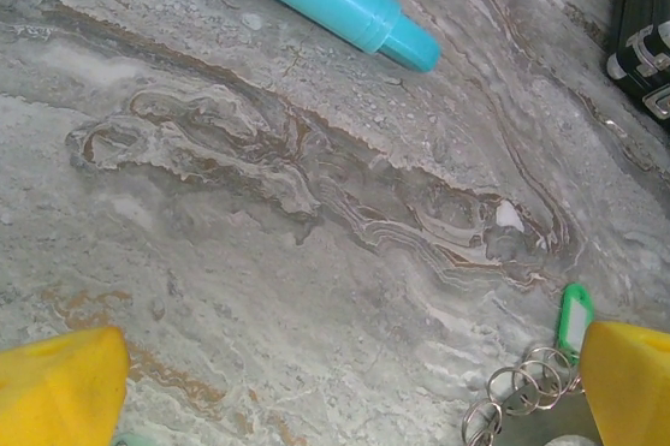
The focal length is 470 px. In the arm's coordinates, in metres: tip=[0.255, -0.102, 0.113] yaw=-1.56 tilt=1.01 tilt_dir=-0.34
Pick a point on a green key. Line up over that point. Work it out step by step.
Green key: pixel (574, 315)
Where the gripper would land: (219, 378)
Gap right in the picture ≈ 0.197 m
Gap up in the picture ≈ 0.040 m
Picture right, in the arm's axes = (cos(yaw), sin(yaw)) = (cos(-1.56), sin(-1.56)) = (0.011, -1.000)
Picture up, in the arm's axes = (-sin(yaw), cos(yaw)) = (1.000, 0.011)
Move = gap right × picture right + gap up × picture up = 0.197 × (0.011, -1.000) + 0.040 × (1.000, 0.011) = (0.042, -0.197) m
Target = tip + move = (0.255, -0.102) + (0.042, -0.197) = (0.297, -0.299) m
Distance to move = √(0.042² + (-0.197)²) = 0.201 m
Lined up before the move (within 0.02 m)? 0.201 ≥ 0.02, so no
